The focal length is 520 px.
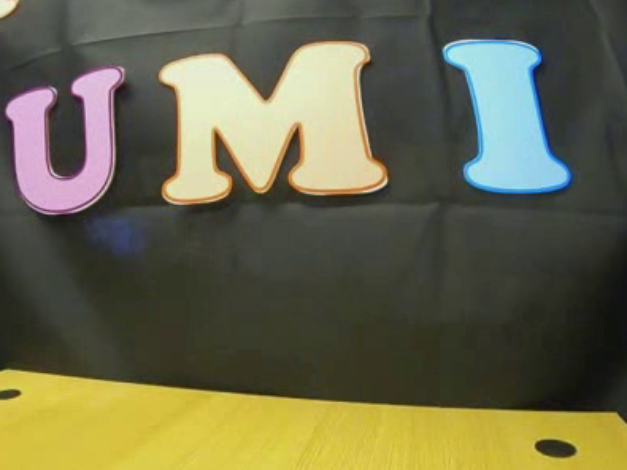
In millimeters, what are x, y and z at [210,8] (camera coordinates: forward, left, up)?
(832, 145, 465)

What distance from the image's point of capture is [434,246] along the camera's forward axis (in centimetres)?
71.7

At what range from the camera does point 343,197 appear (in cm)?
75.1

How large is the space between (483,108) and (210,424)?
623 mm

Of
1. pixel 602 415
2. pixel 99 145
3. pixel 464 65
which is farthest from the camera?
pixel 99 145

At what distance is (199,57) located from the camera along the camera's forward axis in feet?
2.70

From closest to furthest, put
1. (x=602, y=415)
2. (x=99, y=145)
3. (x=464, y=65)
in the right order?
(x=602, y=415)
(x=464, y=65)
(x=99, y=145)

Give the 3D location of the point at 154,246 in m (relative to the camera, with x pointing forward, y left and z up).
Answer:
(0.803, 0.248, -0.016)

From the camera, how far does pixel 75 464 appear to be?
16.90 inches

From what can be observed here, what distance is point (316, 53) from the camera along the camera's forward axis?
2.565ft

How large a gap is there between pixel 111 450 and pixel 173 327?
32.4cm

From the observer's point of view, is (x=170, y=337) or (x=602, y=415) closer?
(x=602, y=415)

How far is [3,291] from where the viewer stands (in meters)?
0.87

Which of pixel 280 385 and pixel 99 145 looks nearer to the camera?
pixel 280 385

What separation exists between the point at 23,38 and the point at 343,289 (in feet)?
2.86

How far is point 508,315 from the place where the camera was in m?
0.69

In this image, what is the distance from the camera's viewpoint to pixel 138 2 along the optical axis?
867mm

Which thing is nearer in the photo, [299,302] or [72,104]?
[299,302]

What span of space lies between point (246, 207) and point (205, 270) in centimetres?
12.7

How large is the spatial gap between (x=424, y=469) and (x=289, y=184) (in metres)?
0.48

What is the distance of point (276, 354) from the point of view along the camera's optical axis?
746 millimetres

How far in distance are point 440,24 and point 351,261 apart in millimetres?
458

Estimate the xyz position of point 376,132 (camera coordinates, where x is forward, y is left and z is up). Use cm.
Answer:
(75.0, -9.6, 17.3)
